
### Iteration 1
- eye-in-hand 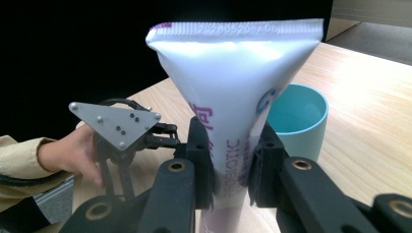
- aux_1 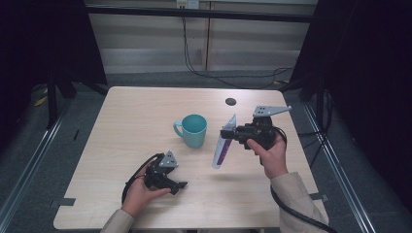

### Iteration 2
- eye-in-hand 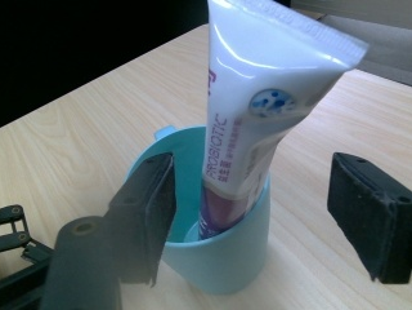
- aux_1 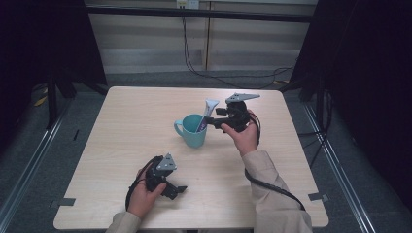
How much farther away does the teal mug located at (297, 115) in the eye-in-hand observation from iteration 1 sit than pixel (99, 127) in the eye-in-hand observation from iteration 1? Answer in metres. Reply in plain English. Looks like 0.058 meters.
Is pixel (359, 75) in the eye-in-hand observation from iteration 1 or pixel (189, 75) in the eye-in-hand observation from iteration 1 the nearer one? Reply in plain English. It looks like pixel (189, 75) in the eye-in-hand observation from iteration 1 is nearer.
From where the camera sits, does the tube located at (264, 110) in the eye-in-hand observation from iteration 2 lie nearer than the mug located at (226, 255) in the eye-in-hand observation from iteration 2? Yes
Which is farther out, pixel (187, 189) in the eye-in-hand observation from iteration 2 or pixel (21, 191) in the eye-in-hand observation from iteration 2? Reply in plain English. Pixel (21, 191) in the eye-in-hand observation from iteration 2 is the farther one.
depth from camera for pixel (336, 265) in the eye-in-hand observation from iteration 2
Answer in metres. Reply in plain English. It's about 0.204 meters away.
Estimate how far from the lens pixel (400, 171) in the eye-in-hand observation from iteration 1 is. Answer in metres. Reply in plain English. Close to 0.253 meters.
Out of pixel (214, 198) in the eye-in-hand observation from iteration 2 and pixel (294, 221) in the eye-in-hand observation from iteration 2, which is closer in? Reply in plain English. pixel (214, 198) in the eye-in-hand observation from iteration 2
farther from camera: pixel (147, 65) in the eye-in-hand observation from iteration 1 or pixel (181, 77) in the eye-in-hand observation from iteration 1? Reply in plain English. Looks like pixel (147, 65) in the eye-in-hand observation from iteration 1.
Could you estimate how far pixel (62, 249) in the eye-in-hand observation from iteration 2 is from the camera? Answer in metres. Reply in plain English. Its depth is about 0.063 meters.
